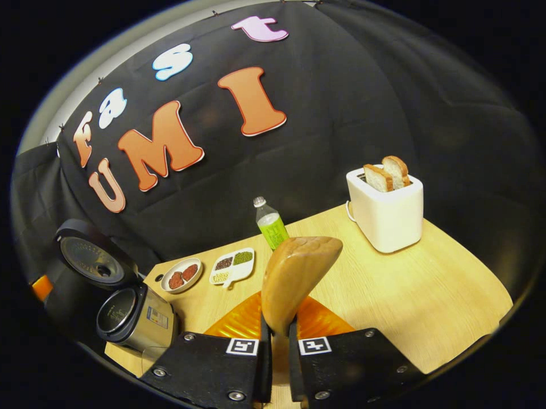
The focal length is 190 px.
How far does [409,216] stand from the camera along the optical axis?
263 millimetres

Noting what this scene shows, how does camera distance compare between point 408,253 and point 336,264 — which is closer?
point 408,253

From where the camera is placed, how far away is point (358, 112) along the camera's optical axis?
1.643ft

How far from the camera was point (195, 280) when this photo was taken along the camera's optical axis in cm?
50.2

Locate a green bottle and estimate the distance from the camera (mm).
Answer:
(270, 230), 406 mm

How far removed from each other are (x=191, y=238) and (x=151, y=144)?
1.547 feet

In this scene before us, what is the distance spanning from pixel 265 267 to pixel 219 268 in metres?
0.156

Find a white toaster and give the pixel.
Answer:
[386, 210]

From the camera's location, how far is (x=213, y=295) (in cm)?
41.5

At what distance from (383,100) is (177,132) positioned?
29.62 inches

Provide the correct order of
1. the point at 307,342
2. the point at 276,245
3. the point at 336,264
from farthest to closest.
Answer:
the point at 276,245 > the point at 336,264 > the point at 307,342

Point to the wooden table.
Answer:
[422,307]

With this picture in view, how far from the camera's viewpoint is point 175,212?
0.663 m

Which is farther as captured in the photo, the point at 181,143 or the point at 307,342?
the point at 181,143

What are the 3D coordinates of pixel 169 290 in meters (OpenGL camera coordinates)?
(-0.337, -0.314, -0.459)

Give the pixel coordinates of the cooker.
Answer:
(135, 318)

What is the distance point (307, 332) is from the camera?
0.077 metres

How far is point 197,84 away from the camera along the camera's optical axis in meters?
0.464

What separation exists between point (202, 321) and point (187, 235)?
0.462 metres

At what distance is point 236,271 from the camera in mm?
468

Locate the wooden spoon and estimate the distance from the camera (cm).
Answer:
(297, 278), 8.0 cm

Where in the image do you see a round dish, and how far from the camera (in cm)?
[182, 275], 54.0 cm

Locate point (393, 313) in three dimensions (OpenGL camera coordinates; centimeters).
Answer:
(18.8, -19.2, -18.7)
